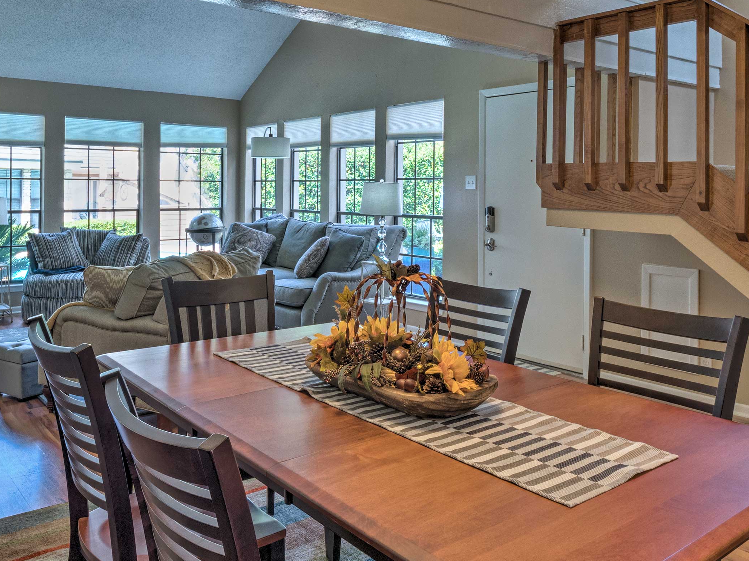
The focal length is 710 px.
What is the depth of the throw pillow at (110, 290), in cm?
399.2
